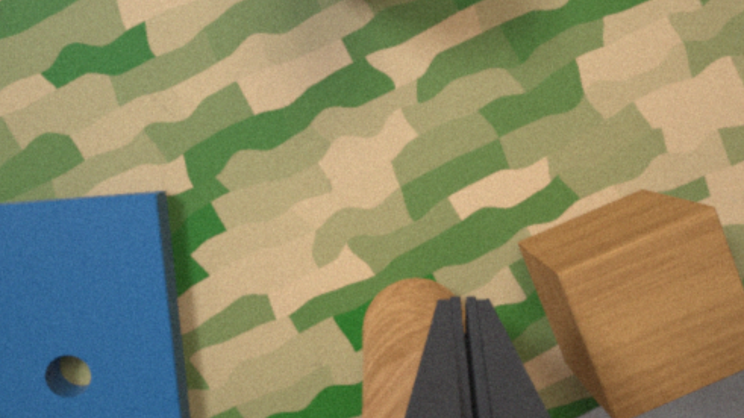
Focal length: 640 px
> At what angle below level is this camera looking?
82°.
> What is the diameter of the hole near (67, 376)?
1.4 centimetres.
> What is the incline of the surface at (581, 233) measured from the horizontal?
90°.
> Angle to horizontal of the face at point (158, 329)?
0°.
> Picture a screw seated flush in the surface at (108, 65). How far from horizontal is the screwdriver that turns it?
90°.
